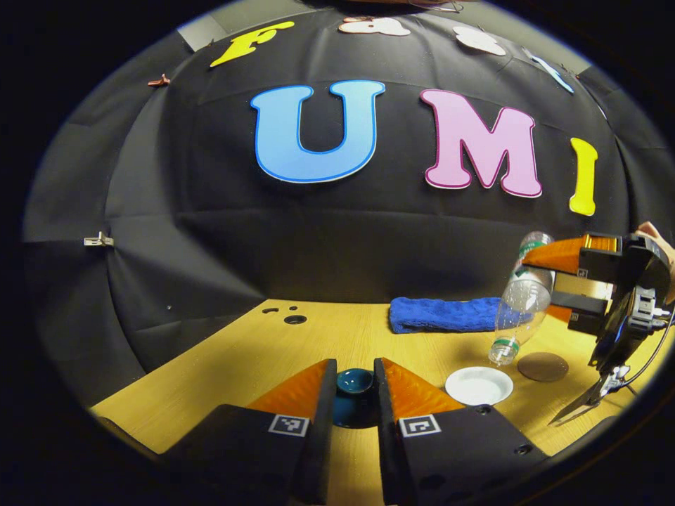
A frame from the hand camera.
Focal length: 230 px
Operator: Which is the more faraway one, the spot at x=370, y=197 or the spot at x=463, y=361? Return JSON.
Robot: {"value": "spot at x=370, y=197"}
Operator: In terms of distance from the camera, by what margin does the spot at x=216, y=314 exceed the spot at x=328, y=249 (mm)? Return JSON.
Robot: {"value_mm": 82}
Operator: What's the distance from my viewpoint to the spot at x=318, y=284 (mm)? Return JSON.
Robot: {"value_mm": 582}
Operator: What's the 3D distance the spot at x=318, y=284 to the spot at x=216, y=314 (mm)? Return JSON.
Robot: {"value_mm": 354}
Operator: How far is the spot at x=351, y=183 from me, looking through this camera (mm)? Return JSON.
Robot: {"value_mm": 449}
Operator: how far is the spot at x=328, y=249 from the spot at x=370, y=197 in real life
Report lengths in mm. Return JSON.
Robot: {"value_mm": 169}
